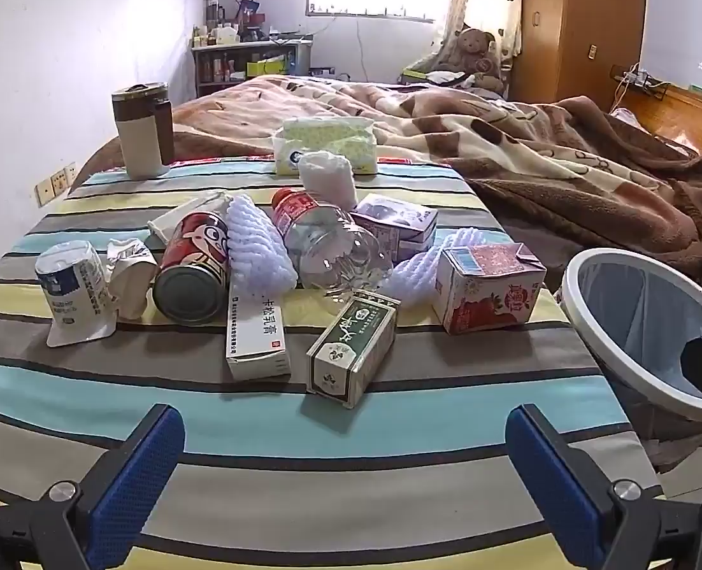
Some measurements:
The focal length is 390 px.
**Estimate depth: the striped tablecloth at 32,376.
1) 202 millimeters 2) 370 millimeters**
1

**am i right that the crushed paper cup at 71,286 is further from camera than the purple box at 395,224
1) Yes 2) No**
2

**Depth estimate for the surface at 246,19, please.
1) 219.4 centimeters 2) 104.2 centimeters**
1

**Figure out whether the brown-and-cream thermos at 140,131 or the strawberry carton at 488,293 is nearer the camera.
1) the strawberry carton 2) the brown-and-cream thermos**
1

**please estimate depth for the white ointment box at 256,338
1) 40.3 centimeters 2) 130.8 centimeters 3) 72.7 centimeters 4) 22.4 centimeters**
4

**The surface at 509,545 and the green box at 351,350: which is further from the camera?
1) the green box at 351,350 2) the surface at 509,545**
1

